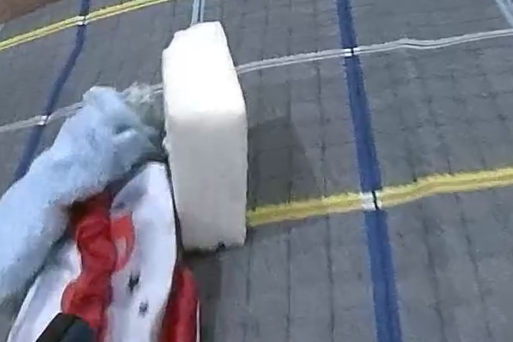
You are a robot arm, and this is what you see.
Should I tell a person facing the camera to turn to their right from the white foam block @ column 207, row 136 to find the fluffy light-blue sock @ column 53, row 196? yes
To centre the fluffy light-blue sock @ column 53, row 196 in a zoomed-in view, which direction should the image itself be dragged, right or left? right
If the items were listed from top to bottom as they appear in the image, would the fluffy light-blue sock @ column 53, row 196 come before the white foam block @ column 207, row 136? no
Measuring distance in pixels from the image's bottom edge, which of the white foam block @ column 207, row 136 or the fluffy light-blue sock @ column 53, row 196 is closer? the fluffy light-blue sock
